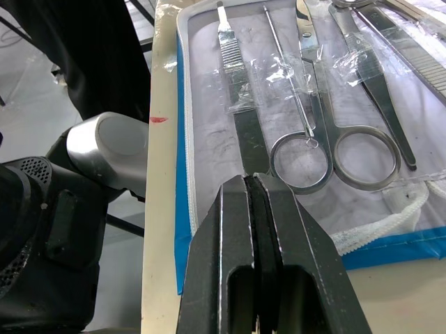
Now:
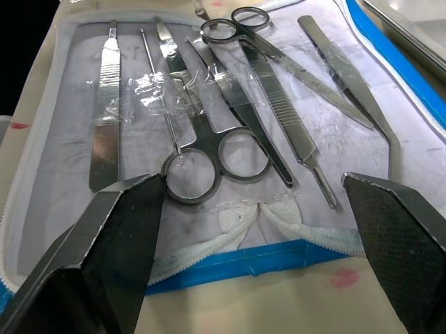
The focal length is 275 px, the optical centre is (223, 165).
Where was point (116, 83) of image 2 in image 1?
[242, 69]
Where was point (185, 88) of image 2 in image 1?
[313, 64]
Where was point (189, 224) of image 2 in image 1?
[351, 203]
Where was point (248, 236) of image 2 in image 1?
[422, 215]
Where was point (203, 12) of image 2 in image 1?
out of view
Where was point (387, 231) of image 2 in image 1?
on the gripper
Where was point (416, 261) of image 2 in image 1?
on the gripper
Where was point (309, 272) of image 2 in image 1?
out of view
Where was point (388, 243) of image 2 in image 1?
on the gripper
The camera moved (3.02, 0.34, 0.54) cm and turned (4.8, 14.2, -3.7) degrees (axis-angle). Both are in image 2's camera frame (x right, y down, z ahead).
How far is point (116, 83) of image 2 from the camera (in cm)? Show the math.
Match in image 1: (242, 69)
Lens distortion: small
Corrected for the turn = (242, 69) rotated by (-4.8, -14.2, 3.7) degrees = (179, 93)
Shift in x = 179 - 116 = 63 px
Pixels from centre = 179 - 223 = -44 px
Depth = (focal length × move right - pixels from centre × move ahead) / shift = (275 × 3.02 - (-44) × 0.54) / 63 = (830.5 - (-23.76)) / 63 = 854.26 / 63 = 13.6 cm
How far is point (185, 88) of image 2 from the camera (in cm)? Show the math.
Match in image 1: (313, 64)
Lens distortion: small
Corrected for the turn = (313, 64) rotated by (-4.8, -14.2, 3.7) degrees = (246, 97)
Shift in x = 246 - 185 = 61 px
Pixels from centre = 246 - 223 = 23 px
Depth = (focal length × move right - pixels from centre × move ahead) / shift = (275 × 3.02 - 23 × 0.54) / 61 = (830.5 - 12.42) / 61 = 818.08 / 61 = 13.4 cm
